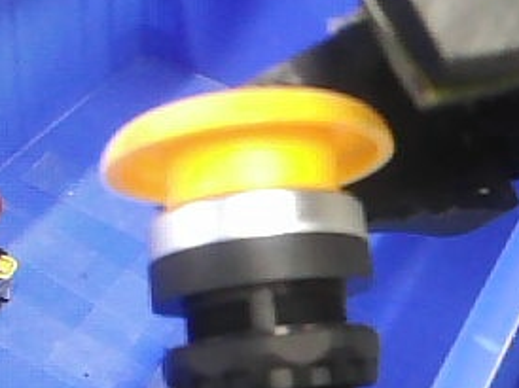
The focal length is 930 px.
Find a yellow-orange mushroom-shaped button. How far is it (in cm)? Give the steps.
Pixel: (254, 137)
Endpoints: (104, 160), (388, 127)
Apparent size = sqrt((388 - 104)^2 + (160 - 127)^2) = 286 px
Real size ≈ 3.5 cm
Distance from the camera = focal length * real size / apparent size = 930 * 3.5 / 286 = 11.4 cm
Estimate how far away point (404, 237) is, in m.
0.562
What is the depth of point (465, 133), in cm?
18.7
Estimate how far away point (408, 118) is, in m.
0.180
